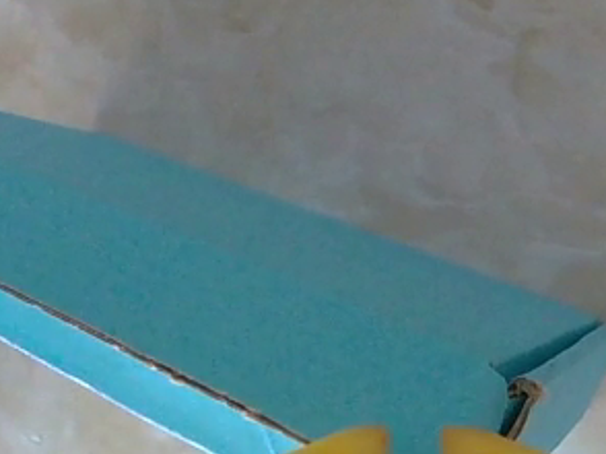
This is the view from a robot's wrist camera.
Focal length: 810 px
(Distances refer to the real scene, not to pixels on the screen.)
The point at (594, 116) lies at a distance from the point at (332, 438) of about 169 millimeters.
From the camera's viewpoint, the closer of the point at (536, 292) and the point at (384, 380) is the point at (384, 380).
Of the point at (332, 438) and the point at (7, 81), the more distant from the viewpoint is the point at (7, 81).
